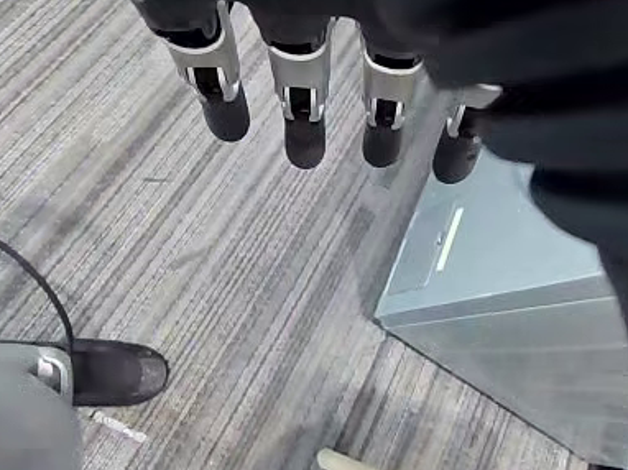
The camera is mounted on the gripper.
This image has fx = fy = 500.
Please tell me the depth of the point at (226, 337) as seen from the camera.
It's roughly 27.0 inches from the lens.
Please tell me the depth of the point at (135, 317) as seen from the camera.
It's roughly 26.2 inches from the lens.
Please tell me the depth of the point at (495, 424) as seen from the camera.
It's roughly 31.9 inches from the lens.
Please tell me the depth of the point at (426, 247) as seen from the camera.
It's roughly 28.7 inches from the lens.
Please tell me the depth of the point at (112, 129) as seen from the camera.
It's roughly 28.3 inches from the lens.
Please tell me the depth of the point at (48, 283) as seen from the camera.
It's roughly 25.8 inches from the lens.
